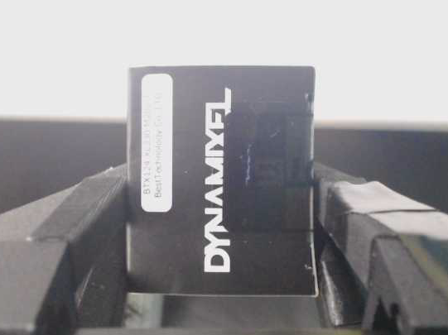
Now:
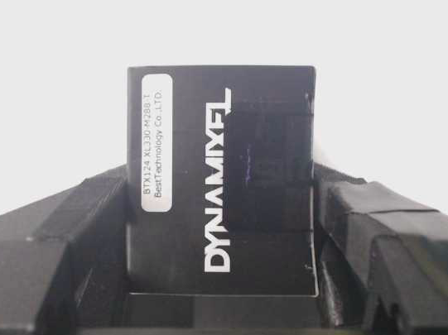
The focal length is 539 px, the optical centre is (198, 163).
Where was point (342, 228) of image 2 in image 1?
on the gripper
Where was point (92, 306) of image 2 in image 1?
on the gripper
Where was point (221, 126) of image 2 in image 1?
moved
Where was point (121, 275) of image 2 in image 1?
moved
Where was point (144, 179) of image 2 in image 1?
moved
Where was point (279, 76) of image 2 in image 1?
moved
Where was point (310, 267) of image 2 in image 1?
moved
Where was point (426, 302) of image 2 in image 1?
on the gripper
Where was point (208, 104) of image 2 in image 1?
moved
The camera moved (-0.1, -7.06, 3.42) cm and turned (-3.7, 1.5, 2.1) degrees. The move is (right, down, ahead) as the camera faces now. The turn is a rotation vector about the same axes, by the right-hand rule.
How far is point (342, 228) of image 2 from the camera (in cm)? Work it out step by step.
Match in image 1: it moves with the camera, so can't triangulate
Estimated depth ~ 11.6 cm
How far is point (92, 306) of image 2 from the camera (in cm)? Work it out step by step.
Match in image 1: it moves with the camera, so can't triangulate
Estimated depth ~ 12.0 cm
